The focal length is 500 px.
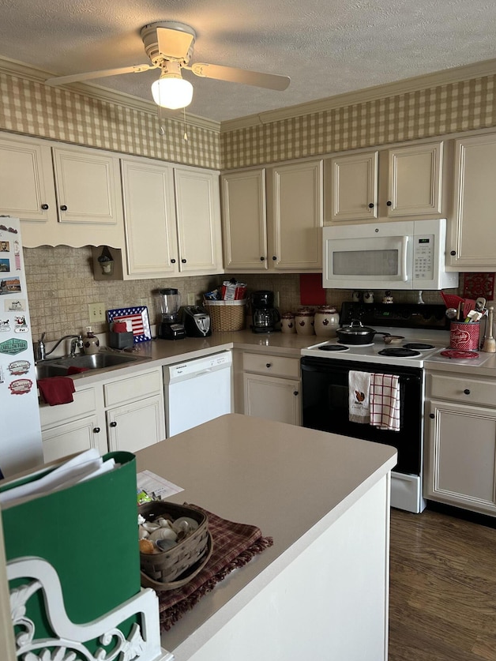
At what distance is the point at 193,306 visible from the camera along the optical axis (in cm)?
388

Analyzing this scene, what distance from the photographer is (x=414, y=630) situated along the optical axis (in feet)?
6.68

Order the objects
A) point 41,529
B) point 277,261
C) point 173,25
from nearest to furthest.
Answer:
1. point 41,529
2. point 173,25
3. point 277,261

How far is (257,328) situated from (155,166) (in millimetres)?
1385

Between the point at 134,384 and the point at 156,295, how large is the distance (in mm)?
1093

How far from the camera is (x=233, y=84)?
9.27 feet

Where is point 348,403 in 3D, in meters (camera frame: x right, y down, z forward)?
(0.60, 0.43, 2.97)

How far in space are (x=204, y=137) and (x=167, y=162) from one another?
43 cm

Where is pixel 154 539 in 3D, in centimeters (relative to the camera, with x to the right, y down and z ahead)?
(-17, 38, 91)

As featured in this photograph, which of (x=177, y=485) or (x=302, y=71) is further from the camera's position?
(x=302, y=71)

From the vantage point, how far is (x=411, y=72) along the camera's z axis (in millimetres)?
2759

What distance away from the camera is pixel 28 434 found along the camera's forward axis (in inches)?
88.1

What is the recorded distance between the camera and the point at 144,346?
3.45 meters

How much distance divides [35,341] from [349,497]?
2.34m

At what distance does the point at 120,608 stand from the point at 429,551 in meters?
2.29

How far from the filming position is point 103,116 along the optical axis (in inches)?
117

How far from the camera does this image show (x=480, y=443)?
2.64 m

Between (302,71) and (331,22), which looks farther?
(302,71)

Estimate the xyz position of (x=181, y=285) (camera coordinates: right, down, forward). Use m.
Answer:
(-0.54, -0.36, 4.01)

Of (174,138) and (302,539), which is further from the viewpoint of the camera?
(174,138)

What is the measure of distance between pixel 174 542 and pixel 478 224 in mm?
2582

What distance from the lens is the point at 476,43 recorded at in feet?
7.79

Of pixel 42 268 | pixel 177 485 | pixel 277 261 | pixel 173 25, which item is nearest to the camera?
pixel 177 485
